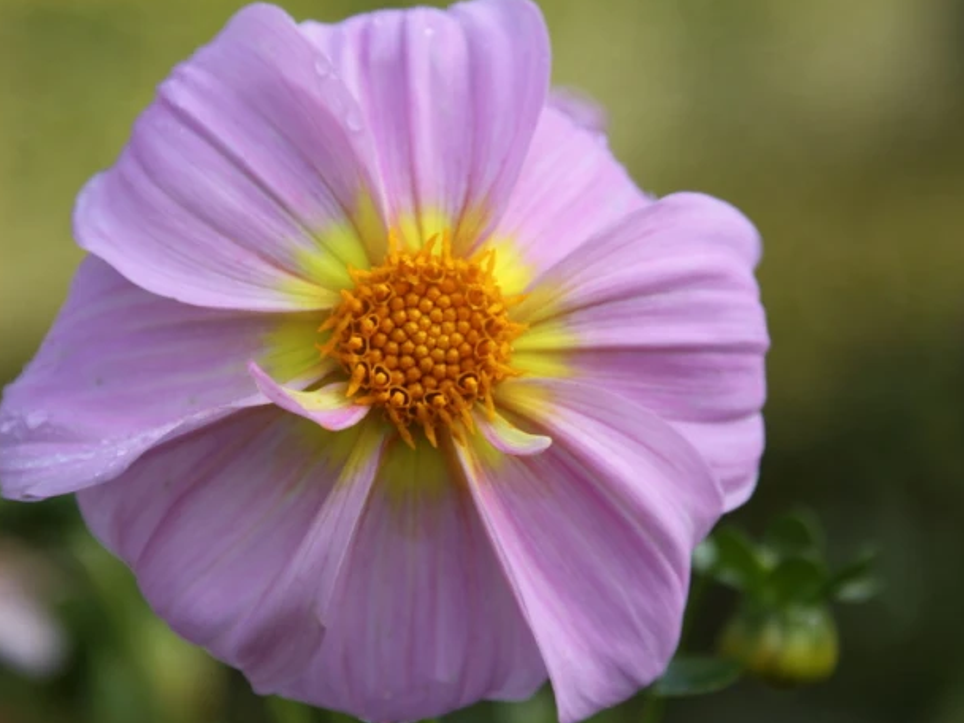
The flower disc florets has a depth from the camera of 210 mm.
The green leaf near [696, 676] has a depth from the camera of 220 mm.
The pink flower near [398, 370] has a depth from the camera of 209 mm.
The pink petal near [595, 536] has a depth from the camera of 201 mm.
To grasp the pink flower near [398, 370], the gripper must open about 75 mm.
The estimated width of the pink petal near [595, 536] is 23 mm.
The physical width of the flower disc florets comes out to 23 mm.
